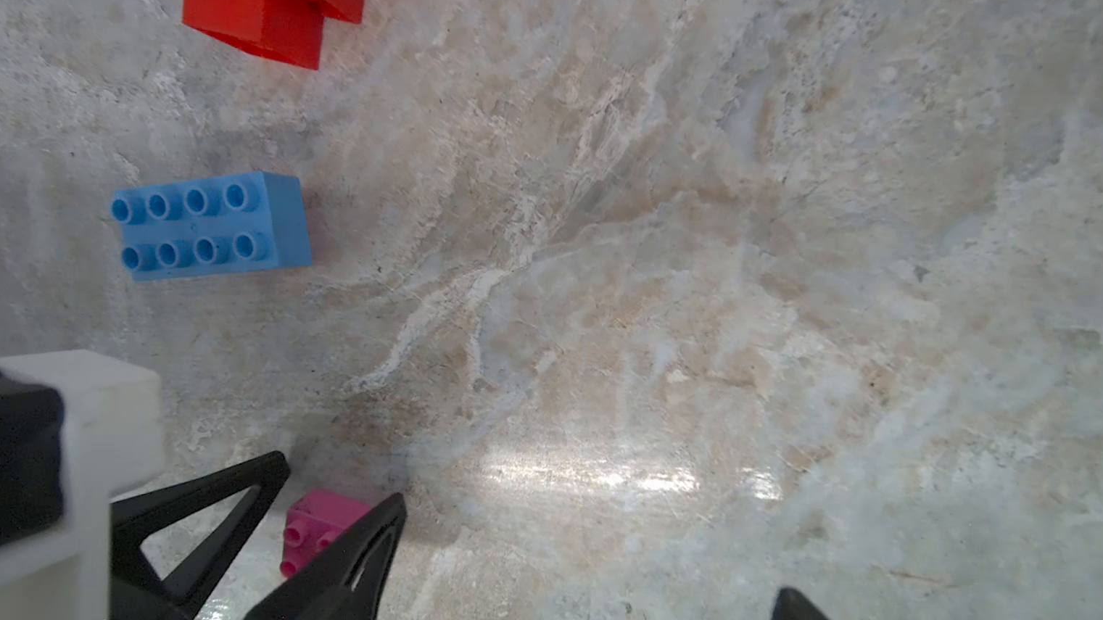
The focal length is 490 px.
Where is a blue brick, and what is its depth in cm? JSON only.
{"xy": [232, 222], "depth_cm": 17.6}
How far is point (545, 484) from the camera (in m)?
0.216
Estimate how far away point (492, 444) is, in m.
0.216
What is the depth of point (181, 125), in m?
0.214
